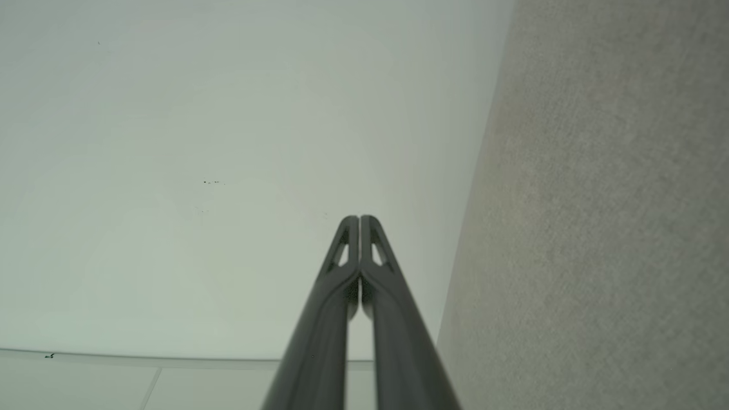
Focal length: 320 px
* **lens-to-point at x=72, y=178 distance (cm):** 55.1
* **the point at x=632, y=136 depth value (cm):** 15.5
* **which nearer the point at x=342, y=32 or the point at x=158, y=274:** point at x=342, y=32
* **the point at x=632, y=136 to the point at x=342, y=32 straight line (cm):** 40.4
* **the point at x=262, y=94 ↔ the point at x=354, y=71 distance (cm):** 14.8
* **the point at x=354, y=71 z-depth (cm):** 47.4
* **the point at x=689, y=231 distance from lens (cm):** 12.9
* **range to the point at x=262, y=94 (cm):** 48.6
